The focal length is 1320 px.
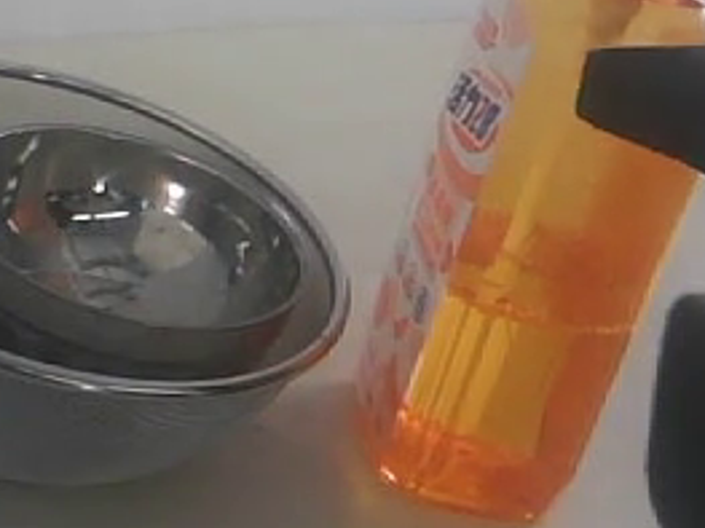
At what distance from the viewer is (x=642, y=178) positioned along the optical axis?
17.58 inches

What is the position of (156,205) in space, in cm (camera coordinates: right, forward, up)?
(-7.6, 50.9, 2.2)

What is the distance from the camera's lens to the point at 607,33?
17.16 inches

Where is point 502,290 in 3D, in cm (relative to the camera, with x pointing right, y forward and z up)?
(5.1, 47.1, -0.8)

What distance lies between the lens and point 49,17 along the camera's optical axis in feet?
2.62

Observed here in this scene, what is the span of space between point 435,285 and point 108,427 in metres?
0.15

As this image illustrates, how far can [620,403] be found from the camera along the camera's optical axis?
620mm

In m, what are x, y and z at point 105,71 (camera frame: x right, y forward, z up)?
(-0.149, 0.784, 0.116)

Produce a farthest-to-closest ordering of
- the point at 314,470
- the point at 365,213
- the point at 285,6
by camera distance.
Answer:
the point at 285,6 > the point at 365,213 > the point at 314,470

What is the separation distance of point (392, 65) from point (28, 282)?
57.7 centimetres

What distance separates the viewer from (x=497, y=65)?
1.527ft

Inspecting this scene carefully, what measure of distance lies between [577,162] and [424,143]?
1.293 ft

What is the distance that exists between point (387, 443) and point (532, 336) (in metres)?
0.07

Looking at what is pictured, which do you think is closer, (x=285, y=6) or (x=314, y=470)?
(x=314, y=470)

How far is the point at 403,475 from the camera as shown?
515 millimetres

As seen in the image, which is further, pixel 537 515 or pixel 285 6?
pixel 285 6

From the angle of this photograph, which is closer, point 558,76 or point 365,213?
point 558,76

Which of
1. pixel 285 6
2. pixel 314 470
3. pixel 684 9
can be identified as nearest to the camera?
pixel 684 9

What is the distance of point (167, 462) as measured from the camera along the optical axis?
42.4cm

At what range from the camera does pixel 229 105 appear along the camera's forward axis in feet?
2.61

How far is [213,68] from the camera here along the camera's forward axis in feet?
2.77

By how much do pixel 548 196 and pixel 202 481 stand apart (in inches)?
6.13

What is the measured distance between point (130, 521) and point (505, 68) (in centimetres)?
19.8
